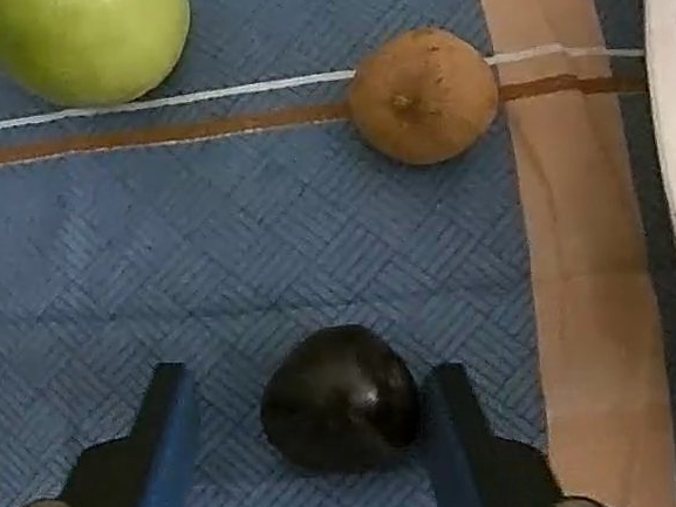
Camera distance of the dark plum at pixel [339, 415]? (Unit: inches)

4.4 inches

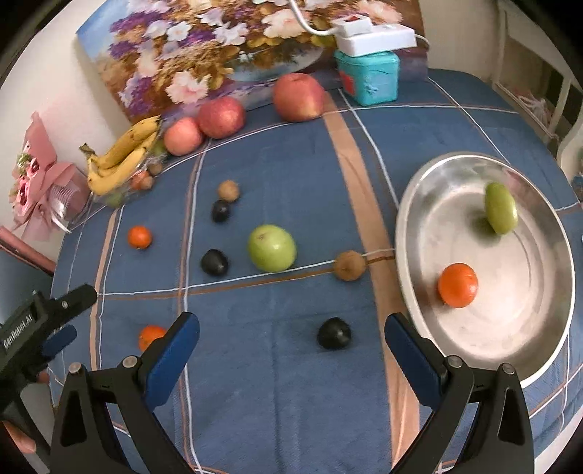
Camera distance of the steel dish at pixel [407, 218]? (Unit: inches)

6.4 inches

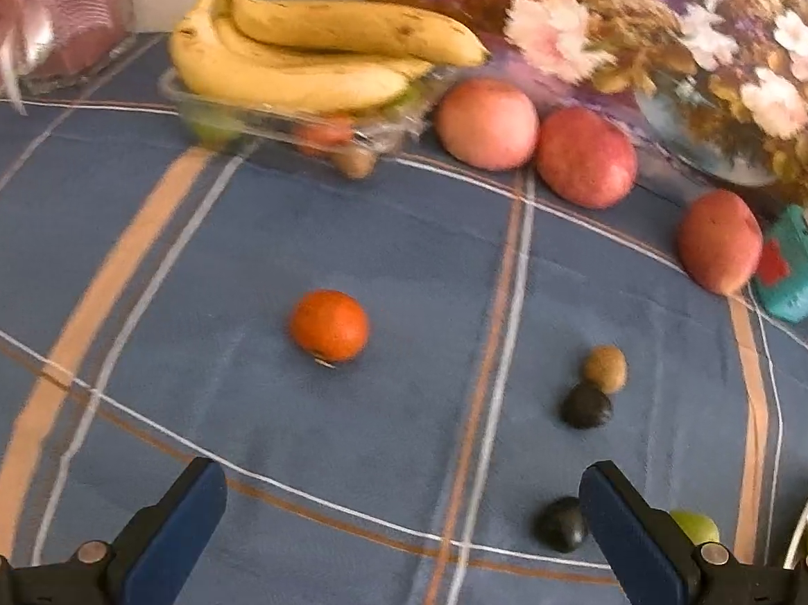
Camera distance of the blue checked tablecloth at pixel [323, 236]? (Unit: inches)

9.6 inches

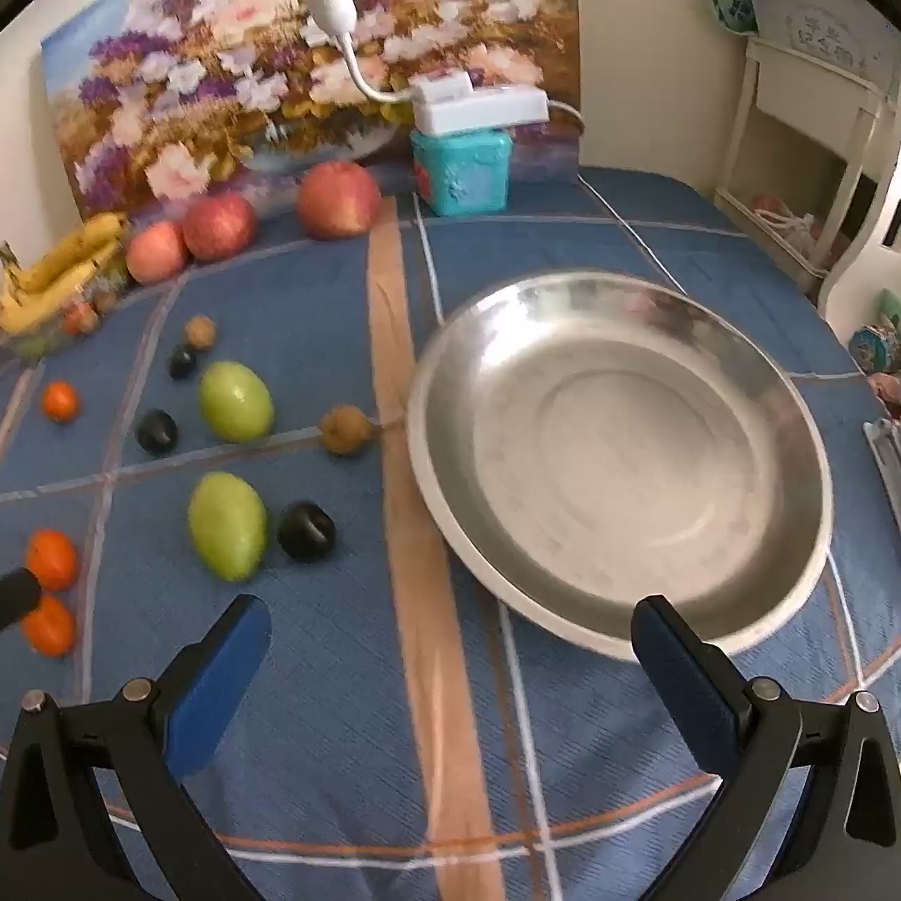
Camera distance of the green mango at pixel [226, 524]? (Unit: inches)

6.8 inches

